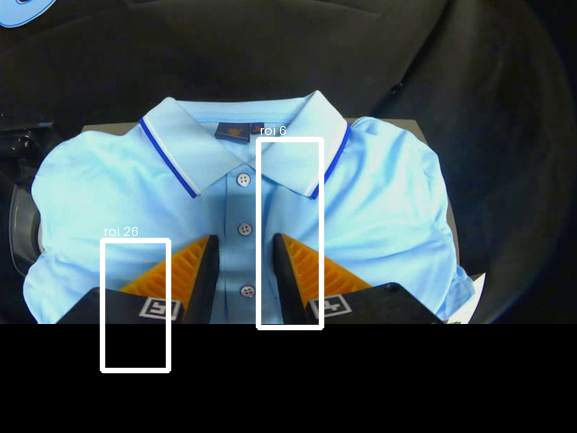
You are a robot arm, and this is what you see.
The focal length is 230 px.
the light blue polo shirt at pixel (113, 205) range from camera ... 128 mm
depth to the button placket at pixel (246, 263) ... 125 mm
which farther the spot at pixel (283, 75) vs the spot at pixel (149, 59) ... the spot at pixel (283, 75)
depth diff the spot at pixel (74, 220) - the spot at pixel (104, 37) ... -235 mm
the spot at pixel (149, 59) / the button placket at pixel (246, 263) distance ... 601 mm
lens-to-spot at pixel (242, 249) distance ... 130 mm
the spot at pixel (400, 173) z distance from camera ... 177 mm
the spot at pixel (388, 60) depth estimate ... 596 mm
